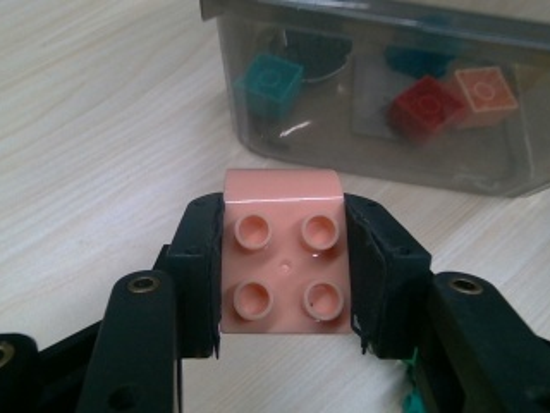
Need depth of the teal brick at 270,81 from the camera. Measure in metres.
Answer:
0.164 metres
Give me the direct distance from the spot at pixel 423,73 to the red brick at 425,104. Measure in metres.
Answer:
0.021 metres
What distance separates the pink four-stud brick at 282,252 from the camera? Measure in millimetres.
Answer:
103 millimetres
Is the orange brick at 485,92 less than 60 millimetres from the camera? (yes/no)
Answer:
No
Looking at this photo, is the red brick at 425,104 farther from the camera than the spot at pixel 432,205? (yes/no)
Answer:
No
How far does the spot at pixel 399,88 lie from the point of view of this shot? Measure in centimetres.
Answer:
15.3 centimetres
